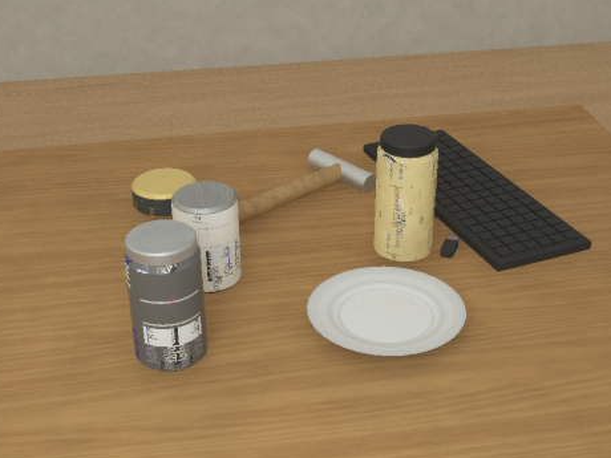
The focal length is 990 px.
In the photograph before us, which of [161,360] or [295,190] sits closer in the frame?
[161,360]

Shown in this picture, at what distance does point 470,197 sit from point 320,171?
0.664ft

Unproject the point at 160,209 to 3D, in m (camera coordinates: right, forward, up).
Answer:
(-0.187, 1.274, 0.026)

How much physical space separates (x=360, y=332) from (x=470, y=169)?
39.8cm

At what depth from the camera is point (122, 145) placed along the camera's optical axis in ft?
4.864

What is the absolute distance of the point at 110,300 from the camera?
44.12 inches

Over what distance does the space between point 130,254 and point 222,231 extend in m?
0.167

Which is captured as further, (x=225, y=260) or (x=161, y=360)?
(x=225, y=260)

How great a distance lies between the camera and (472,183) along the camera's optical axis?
4.353 ft

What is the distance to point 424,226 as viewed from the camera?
1.163 metres

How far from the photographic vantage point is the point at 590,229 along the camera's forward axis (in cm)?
125.4

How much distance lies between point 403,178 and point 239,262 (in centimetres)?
20.9

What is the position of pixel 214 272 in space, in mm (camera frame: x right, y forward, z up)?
(-102, 1115, -49)

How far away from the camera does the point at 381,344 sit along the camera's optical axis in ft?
3.380

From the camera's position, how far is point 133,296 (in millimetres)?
969

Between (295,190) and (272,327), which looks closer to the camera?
(272,327)

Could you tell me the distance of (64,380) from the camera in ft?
3.265
